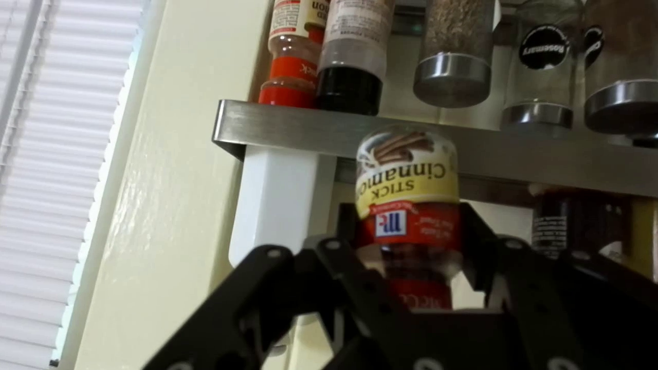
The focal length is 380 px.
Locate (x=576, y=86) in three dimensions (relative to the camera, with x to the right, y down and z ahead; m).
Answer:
(0.159, -0.066, 0.247)

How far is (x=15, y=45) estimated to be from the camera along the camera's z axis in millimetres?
414

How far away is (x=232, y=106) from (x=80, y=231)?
0.27 metres

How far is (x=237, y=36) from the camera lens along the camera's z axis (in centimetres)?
28.6

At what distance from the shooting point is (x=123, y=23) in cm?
41.1

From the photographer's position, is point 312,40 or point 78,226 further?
point 78,226

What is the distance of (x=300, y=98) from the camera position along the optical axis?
0.25m

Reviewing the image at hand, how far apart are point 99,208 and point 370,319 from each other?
0.38 meters

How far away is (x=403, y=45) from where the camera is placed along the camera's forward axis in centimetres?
30.1

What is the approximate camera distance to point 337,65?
0.23 meters

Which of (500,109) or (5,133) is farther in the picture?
(5,133)

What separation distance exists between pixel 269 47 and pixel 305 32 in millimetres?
30

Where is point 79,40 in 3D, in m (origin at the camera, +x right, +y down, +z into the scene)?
(-0.275, -0.159, 0.412)

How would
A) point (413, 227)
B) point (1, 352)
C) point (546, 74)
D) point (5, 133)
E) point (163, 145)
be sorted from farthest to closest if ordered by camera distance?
point (5, 133) > point (1, 352) > point (163, 145) > point (546, 74) > point (413, 227)

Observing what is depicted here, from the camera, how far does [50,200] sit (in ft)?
1.27

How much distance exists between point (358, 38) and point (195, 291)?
0.20 m

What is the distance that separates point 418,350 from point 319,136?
0.15 m

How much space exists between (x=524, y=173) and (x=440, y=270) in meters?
0.09

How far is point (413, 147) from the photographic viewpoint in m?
0.15

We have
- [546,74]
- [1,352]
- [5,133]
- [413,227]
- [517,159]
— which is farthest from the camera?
[5,133]

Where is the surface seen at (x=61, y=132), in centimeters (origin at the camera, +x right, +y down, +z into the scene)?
(-28.4, -5.7, 39.7)

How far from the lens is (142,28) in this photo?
0.41 m

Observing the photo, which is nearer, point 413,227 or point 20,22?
point 413,227
